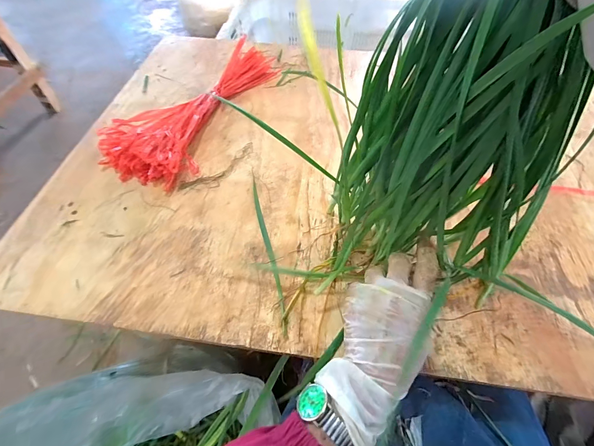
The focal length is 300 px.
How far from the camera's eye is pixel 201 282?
0.34m

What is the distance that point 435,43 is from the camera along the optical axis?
7.85 inches

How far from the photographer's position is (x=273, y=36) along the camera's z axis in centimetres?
102.8

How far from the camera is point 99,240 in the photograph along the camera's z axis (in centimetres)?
37.4

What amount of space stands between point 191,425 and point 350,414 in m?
0.26

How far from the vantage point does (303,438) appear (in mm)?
225

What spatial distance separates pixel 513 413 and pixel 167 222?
19.32 inches

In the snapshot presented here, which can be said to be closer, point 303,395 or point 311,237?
point 303,395

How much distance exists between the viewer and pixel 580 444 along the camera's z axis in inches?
21.07

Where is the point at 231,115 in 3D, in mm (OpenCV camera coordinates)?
(-108, -179, 498)

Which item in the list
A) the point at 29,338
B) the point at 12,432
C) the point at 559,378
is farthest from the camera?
the point at 29,338

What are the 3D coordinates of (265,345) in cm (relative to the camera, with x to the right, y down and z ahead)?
(-3.2, 12.4, 30.5)

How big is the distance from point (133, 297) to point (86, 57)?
1.95 m

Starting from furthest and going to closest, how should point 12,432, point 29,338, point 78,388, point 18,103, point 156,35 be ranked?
point 156,35
point 18,103
point 29,338
point 78,388
point 12,432

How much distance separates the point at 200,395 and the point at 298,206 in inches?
10.80

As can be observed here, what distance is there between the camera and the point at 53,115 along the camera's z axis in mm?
1267

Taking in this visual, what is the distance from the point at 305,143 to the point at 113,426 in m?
0.44

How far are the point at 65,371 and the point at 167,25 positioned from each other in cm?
169.8

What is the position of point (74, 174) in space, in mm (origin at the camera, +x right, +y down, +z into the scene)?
(-319, -69, 429)

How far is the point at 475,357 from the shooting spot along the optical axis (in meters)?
0.30

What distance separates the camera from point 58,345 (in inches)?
31.56

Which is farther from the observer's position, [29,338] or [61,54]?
[61,54]

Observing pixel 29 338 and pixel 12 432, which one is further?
pixel 29 338
